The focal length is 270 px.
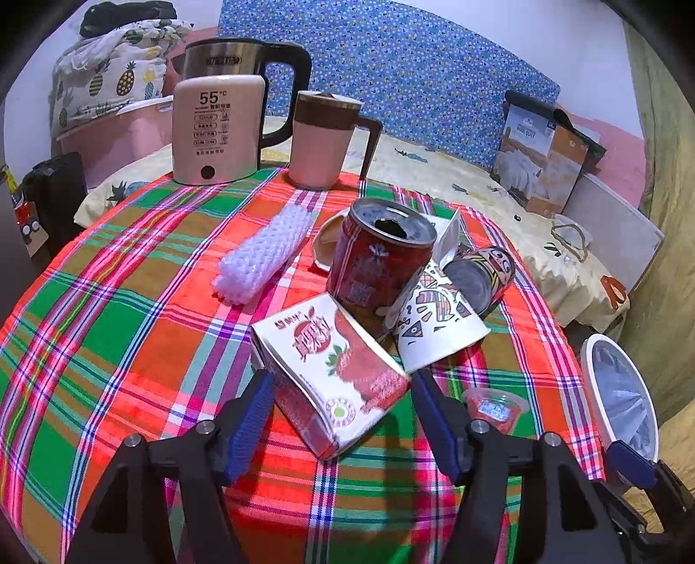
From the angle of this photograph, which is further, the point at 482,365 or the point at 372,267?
the point at 482,365

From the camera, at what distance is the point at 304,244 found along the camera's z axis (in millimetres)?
239

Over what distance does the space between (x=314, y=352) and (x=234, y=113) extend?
1.070ft

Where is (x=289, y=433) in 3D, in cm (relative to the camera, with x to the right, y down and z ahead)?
(-2.8, 6.7, 12.5)

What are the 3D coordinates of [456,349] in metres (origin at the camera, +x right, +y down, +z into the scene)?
(0.071, 0.029, 0.158)

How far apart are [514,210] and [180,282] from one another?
3.795 ft

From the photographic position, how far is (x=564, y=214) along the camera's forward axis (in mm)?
1036

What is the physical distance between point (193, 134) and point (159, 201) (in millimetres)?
100

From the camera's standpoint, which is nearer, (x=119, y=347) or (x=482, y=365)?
(x=119, y=347)

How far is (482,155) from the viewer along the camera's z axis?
122.2cm

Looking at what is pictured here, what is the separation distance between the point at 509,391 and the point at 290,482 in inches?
6.59

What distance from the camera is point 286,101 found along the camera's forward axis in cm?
105.4

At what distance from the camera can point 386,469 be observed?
0.120 meters

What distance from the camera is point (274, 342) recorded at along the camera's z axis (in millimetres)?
119

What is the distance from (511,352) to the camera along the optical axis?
0.200m

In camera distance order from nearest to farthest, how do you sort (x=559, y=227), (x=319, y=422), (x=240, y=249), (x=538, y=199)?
1. (x=319, y=422)
2. (x=240, y=249)
3. (x=559, y=227)
4. (x=538, y=199)

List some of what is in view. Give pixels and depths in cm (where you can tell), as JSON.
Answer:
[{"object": "plaid-covered tabletop", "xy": [109, 312]}, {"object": "pink mug", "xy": [326, 143], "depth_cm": 29.6}, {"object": "patterned paper cup", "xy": [435, 329], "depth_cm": 16.7}, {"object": "white foam net sleeve", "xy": [261, 256]}, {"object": "opened red can", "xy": [382, 256], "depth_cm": 12.1}, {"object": "strawberry-printed drink carton", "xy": [335, 368], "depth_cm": 11.8}]

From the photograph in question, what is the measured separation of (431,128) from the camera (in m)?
1.153
